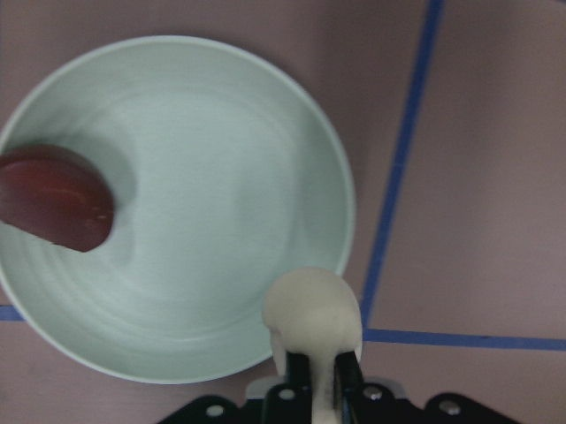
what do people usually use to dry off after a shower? a towel
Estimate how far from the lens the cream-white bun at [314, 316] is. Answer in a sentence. I'd say 14.6 centimeters.
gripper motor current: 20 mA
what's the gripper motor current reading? 20 mA
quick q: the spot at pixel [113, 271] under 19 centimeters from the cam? No
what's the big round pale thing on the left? a plate or shallow bowl
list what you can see pale round dish, dark red object, cream rounded object, black gripper, tan surface with blue lines
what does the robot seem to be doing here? moving a held item to or from a dish
